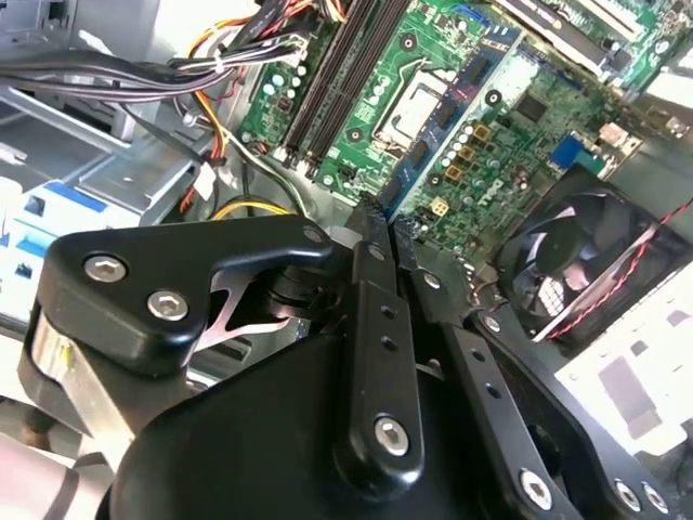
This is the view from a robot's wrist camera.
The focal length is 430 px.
pixel (386, 350)/pixel (659, 315) farther from lens: pixel (659, 315)
farther from lens, pixel (293, 359) or pixel (541, 349): pixel (541, 349)
shallower of pixel (436, 54) and pixel (458, 390): pixel (458, 390)
